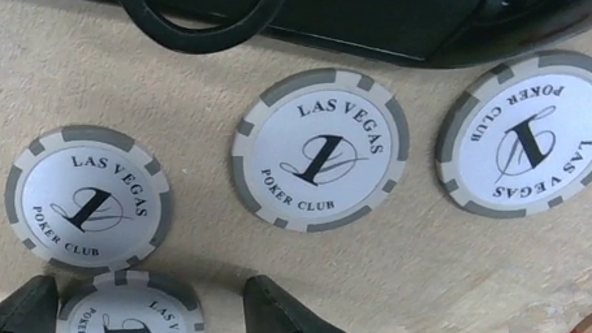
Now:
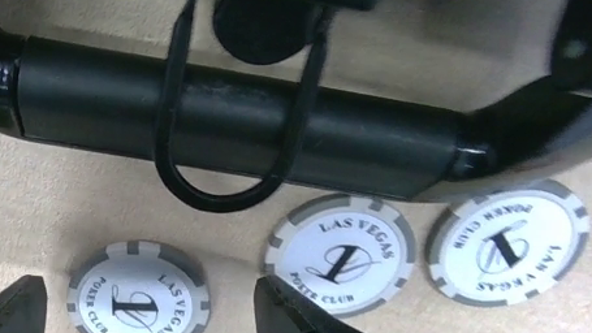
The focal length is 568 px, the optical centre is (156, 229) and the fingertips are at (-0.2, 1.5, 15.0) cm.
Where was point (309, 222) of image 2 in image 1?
[286, 102]
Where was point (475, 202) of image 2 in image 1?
[498, 80]
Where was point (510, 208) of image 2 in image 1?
[538, 90]
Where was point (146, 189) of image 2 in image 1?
[107, 59]
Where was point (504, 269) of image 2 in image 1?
[525, 170]
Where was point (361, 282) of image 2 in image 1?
[343, 185]
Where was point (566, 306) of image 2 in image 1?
[591, 220]
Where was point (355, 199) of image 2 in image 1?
[342, 74]
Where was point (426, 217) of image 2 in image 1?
[439, 103]
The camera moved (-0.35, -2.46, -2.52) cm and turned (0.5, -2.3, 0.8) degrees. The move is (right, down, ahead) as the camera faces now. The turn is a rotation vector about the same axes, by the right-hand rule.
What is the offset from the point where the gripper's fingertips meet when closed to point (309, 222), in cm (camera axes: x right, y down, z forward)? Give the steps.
Same point in image 1: (286, 102)
Lens distortion: small
Corrected for the turn = (286, 102) rotated by (-0.5, 2.3, -0.8) degrees = (308, 104)
Disparity in y = 104 − 222 = -118 px
Pixels from centre = 104 − 229 = -125 px
Depth = (focal length × move down − pixels from centre × move ahead) / disparity = (568 × (-2.46) − (-125) × (-2.52)) / (-118) = (-1397.28 − 315) / (-118) = -1712.28 / (-118) = 14.5 cm
Right of the camera = (x − centre x) × depth / focal length = (309 − 156) × 14.5 / 568 = 3.9 cm
Down from the camera = (y − centre y) × depth / focal length = (222 − 229) × 14.5 / 568 = -0.2 cm
Offset = (right, down, depth) − fingertips = (3.9, -0.2, 14.5) − (-0.2, 1.5, 15.0) = (4.1, -1.7, -0.5) cm
Between the fingers? maybe
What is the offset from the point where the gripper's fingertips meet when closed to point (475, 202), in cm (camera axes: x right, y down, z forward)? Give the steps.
Same point in image 1: (498, 80)
Lens distortion: small
Corrected for the turn = (498, 80) rotated by (-0.5, 2.3, -0.8) degrees = (527, 77)
Disparity in y = 77 − 202 = -125 px
Pixels from centre = 77 − 229 = -152 px
Depth = (focal length × move down − pixels from centre × move ahead) / disparity = (568 × (-2.46) − (-152) × (-2.52)) / (-125) = (-1397.28 − 383.04) / (-125) = -1780.32 / (-125) = 14.2 cm
Right of the camera = (x − centre x) × depth / focal length = (475 − 156) × 14.2 / 568 = 8.0 cm
Down from the camera = (y − centre y) × depth / focal length = (202 − 229) × 14.2 / 568 = -0.7 cm
Offset = (right, down, depth) − fingertips = (8.0, -0.7, 14.2) − (-0.2, 1.5, 15.0) = (8.2, -2.2, -0.8) cm
Between the fingers? no
